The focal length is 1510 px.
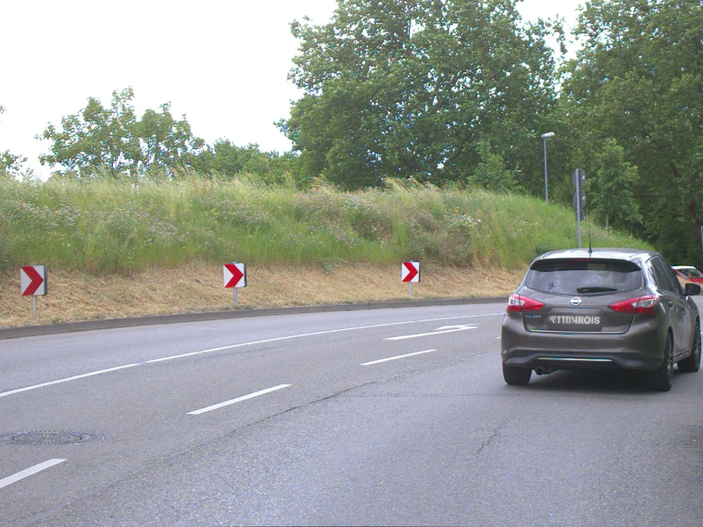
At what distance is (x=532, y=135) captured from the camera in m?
68.7

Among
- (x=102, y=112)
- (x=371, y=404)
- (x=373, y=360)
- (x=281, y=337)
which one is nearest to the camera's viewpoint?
(x=371, y=404)

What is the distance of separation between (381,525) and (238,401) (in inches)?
251

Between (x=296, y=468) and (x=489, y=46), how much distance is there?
65.6 metres

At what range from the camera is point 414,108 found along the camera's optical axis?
72079mm

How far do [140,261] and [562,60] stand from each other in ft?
151

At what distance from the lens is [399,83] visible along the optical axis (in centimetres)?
6790

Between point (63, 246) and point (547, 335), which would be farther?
point (63, 246)

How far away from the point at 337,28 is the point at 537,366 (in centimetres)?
5932

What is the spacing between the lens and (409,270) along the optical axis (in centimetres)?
3773

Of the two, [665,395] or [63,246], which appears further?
[63,246]

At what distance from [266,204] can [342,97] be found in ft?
97.2

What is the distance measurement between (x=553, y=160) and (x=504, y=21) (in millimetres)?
7959

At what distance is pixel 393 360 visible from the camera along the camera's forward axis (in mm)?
19663

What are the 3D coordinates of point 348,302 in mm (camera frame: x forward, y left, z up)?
(34004, 62, -882)

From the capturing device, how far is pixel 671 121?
79285mm

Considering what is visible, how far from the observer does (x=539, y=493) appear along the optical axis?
934cm

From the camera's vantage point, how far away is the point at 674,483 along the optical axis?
988 centimetres

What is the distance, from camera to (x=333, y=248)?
3928cm

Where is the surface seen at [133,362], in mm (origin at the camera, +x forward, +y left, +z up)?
(18711, 2717, -1218)

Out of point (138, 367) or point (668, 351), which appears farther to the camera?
point (138, 367)

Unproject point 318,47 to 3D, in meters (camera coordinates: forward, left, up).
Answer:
(73.49, 1.60, 10.50)

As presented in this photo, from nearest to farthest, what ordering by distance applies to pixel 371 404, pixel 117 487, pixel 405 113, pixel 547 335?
pixel 117 487
pixel 371 404
pixel 547 335
pixel 405 113
